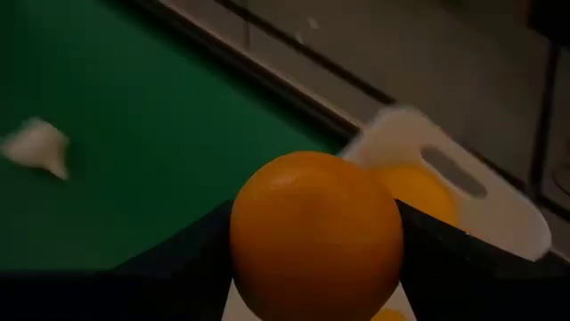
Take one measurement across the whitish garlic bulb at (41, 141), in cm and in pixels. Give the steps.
Actual size: about 3.5 cm
Edge pixels: (32, 167), (48, 123)
Size in the image = sqrt((48 - 32)^2 + (167 - 123)^2) = 47 px
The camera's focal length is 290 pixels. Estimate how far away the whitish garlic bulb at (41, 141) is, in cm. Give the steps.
Distance = focal length * actual size / size in the image = 290 * 3.5 / 47 = 21.6 cm
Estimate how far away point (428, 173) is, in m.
0.22
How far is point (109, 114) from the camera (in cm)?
24.7
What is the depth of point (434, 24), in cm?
189.8
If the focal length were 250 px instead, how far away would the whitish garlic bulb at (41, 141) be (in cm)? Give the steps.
Distance = focal length * actual size / size in the image = 250 * 3.5 / 47 = 18.6 cm
